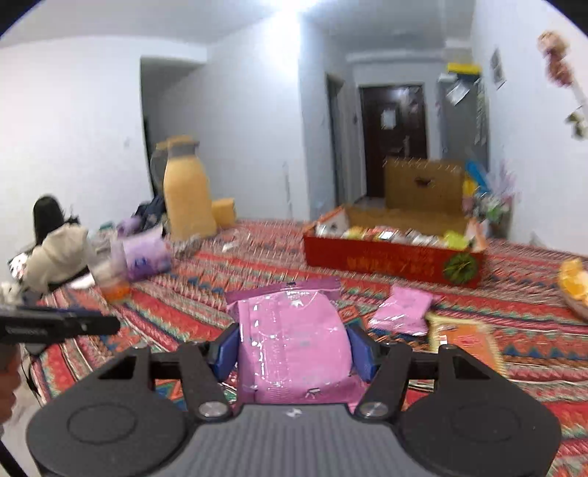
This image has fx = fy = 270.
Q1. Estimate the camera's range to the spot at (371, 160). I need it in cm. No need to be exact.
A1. about 459 cm

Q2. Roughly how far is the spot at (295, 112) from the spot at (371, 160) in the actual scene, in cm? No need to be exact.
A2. about 240 cm

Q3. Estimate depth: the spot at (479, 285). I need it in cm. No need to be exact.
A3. about 40 cm

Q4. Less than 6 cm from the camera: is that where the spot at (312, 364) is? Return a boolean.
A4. false

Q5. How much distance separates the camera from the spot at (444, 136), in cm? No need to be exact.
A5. about 242 cm

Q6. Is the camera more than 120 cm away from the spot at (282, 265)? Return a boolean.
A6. false

